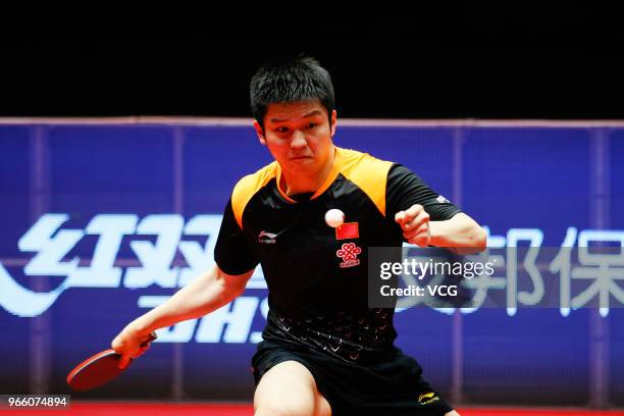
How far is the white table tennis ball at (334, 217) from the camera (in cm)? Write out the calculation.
Edges: (324, 218), (344, 218)
Actual size ≈ 5.5 cm
Size in the image = 344 - 324 = 20 px
Focal length ≈ 1940 px
Distance = focal length · actual size / size in the image = 1940 · 5.5 / 20 = 533.5 cm
